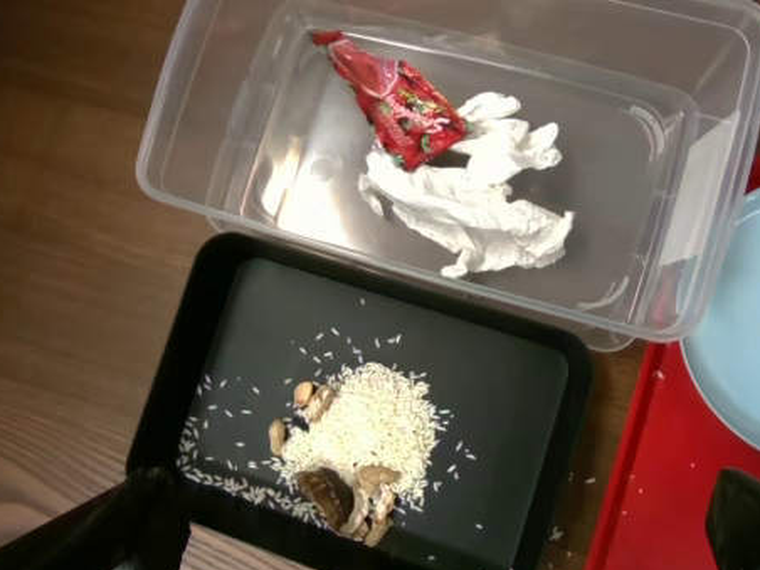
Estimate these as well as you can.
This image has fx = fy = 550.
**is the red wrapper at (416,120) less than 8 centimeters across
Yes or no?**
Yes

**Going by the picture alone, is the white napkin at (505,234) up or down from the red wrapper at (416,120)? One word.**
down

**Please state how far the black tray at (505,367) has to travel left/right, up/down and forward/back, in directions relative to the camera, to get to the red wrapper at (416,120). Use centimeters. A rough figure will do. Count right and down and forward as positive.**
[-6, -17, -1]

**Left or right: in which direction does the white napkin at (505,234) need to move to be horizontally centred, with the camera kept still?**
left

